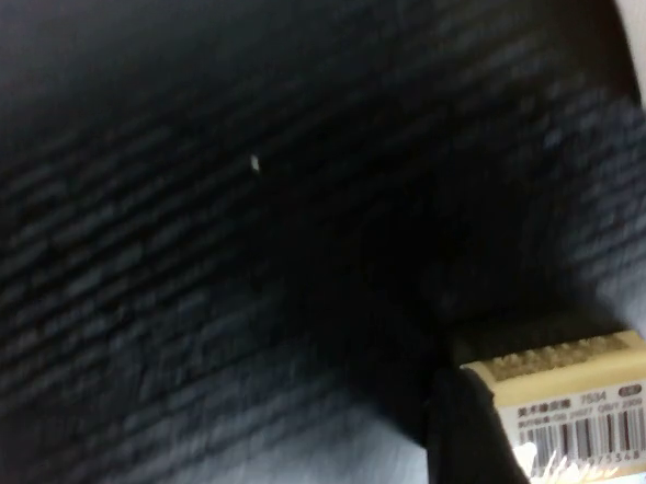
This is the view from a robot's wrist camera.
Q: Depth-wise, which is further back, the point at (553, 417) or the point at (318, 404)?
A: Of the point at (553, 417) and the point at (318, 404), the one sitting further away is the point at (318, 404).
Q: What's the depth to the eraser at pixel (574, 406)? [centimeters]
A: The eraser at pixel (574, 406) is at a depth of 11.1 cm.
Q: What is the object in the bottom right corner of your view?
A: A pale yellow eraser
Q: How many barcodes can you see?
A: One
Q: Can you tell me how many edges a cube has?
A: A cube has twelve edges.
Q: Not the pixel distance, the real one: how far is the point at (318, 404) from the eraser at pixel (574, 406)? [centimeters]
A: A string stretched from the point at (318, 404) to the eraser at pixel (574, 406) would measure 4.9 cm.
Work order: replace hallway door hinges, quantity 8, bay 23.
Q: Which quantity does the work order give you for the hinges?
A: 8 hinges
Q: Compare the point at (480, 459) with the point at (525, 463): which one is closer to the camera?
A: Out of the point at (480, 459) and the point at (525, 463), closest to the camera is the point at (480, 459).
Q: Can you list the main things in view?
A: A yellowish eraser with a printed label, and a dark ribbed surface
